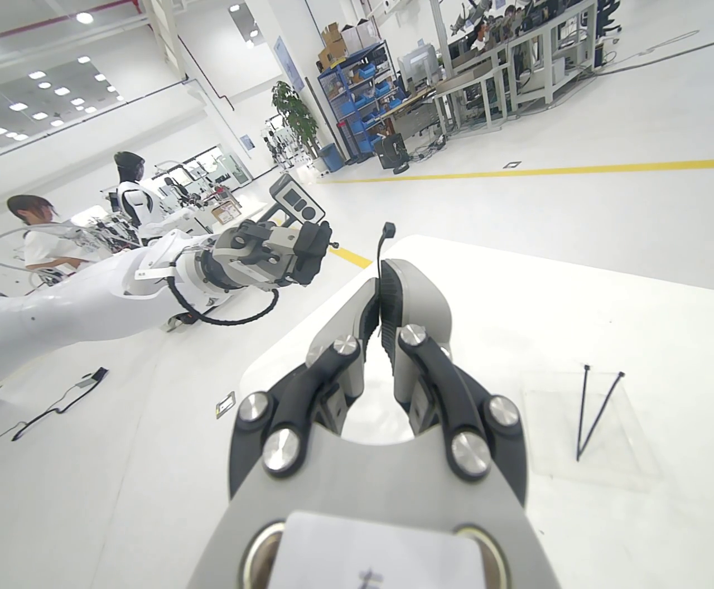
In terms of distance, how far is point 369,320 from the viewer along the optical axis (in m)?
0.107

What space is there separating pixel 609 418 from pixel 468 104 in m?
4.474

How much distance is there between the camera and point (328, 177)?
5.012 metres

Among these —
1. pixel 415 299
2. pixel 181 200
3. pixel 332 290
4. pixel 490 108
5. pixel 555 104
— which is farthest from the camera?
pixel 181 200

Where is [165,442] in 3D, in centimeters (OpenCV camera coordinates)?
(-129.4, 101.7, 151.5)

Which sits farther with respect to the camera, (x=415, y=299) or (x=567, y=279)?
(x=567, y=279)

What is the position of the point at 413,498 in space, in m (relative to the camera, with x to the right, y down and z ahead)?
(0.007, 0.046, 0.052)

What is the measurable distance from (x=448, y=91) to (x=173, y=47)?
553.8 cm

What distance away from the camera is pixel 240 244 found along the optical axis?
0.243 m

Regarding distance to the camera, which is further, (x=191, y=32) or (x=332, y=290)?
(x=191, y=32)

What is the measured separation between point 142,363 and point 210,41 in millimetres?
6287

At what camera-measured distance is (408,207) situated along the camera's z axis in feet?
8.505

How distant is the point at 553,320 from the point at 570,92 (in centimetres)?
408.6

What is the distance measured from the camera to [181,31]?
190.87 inches

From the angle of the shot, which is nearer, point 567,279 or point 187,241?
point 187,241

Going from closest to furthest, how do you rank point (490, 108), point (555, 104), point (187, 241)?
point (187, 241) → point (555, 104) → point (490, 108)

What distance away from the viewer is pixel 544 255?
139.7 centimetres

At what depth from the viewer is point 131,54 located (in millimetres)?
4866

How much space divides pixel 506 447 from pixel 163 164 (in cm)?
710.5

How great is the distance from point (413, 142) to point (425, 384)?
4614mm

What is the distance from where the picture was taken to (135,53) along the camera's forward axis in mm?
4900

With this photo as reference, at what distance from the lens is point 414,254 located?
0.670 meters

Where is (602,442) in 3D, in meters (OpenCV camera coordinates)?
(0.234, 0.174, 0.259)
